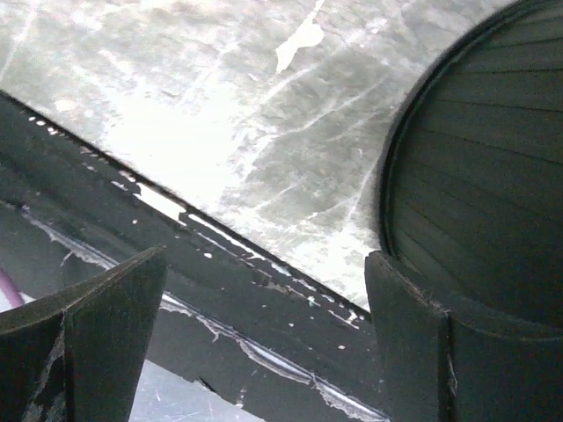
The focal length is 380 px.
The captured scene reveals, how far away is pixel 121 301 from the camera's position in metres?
0.110

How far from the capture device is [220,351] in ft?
0.920

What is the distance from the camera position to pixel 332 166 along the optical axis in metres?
0.245

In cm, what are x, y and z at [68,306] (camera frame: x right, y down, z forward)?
(-4.9, 2.2, 8.8)

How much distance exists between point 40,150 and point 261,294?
175 millimetres

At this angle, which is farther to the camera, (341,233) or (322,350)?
(322,350)

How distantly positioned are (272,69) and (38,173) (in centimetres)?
16.7

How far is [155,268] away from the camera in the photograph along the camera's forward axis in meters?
0.140

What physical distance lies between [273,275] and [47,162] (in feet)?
0.549

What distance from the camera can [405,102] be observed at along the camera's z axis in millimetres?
232

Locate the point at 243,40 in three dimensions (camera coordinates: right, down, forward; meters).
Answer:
(-0.023, -0.101, 0.225)

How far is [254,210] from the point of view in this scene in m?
0.255

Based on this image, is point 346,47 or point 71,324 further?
point 346,47

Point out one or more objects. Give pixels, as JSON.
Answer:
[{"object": "black ribbed round bucket", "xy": [534, 176]}]

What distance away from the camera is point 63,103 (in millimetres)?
238

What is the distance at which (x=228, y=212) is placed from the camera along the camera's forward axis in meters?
0.256

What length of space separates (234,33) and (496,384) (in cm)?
21.9
